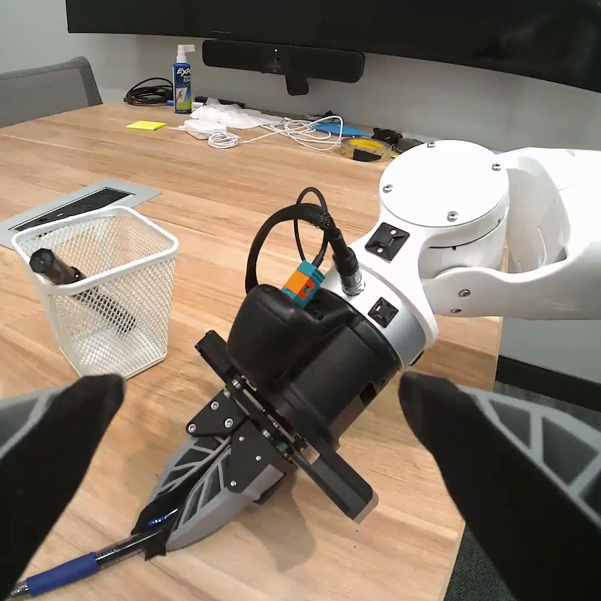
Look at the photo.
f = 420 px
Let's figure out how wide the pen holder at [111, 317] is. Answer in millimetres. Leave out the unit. 91
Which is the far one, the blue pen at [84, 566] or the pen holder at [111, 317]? pen holder
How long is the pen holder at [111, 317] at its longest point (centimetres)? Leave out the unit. 13.3
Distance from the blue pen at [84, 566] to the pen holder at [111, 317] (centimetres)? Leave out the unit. 15.0
